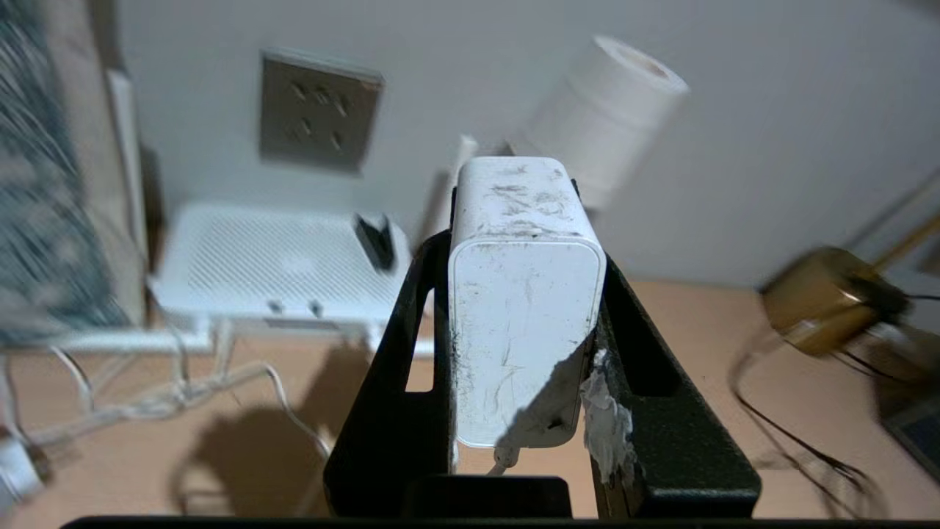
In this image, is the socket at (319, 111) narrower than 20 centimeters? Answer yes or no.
Yes
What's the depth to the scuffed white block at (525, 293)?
Somewhere near 9.4 centimeters.
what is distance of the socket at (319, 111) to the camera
Looks like 36.8 centimeters.
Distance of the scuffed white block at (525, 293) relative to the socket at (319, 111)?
Around 32.8 centimeters.
